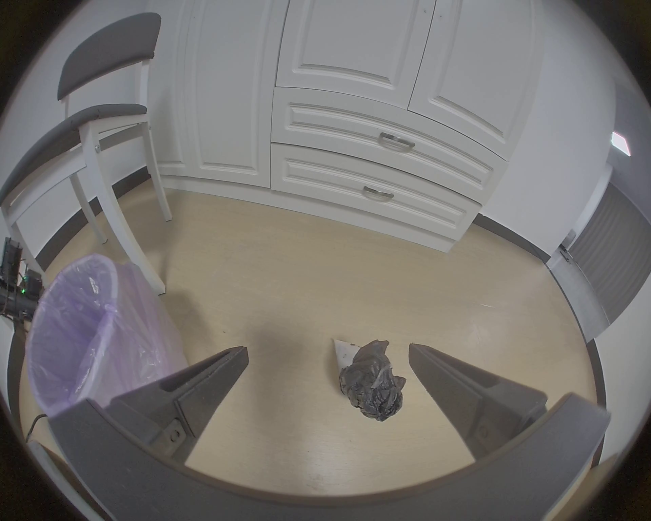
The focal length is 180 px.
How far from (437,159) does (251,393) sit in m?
0.767

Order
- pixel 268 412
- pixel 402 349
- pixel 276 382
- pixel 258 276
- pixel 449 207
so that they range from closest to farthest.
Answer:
pixel 268 412 < pixel 276 382 < pixel 402 349 < pixel 258 276 < pixel 449 207

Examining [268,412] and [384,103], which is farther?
[384,103]

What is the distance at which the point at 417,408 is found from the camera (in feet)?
0.901

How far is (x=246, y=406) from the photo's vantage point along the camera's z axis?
0.803 feet

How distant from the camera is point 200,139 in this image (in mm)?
521

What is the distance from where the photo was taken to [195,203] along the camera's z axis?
2.153ft

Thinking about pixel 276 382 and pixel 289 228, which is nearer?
pixel 276 382

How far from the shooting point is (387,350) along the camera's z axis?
1.202ft

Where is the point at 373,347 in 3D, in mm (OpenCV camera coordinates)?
(64, 115, 217)

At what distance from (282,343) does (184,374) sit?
32.3 centimetres

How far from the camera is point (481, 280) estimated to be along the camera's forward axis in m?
0.611

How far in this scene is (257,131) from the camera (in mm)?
491

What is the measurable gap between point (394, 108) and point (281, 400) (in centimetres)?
74.9

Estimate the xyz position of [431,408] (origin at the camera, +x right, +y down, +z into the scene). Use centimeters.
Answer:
(23.1, 31.8, 27.4)

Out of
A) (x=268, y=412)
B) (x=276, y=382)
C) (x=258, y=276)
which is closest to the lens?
(x=268, y=412)

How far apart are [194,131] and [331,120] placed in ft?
1.812

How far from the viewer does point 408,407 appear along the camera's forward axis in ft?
0.905

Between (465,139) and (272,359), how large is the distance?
0.780m

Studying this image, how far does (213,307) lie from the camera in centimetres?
36.7

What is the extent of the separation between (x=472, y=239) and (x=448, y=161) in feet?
2.248

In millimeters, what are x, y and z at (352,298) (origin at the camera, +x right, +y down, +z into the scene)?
(71, 99, 454)

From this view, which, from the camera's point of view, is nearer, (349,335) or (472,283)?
(349,335)
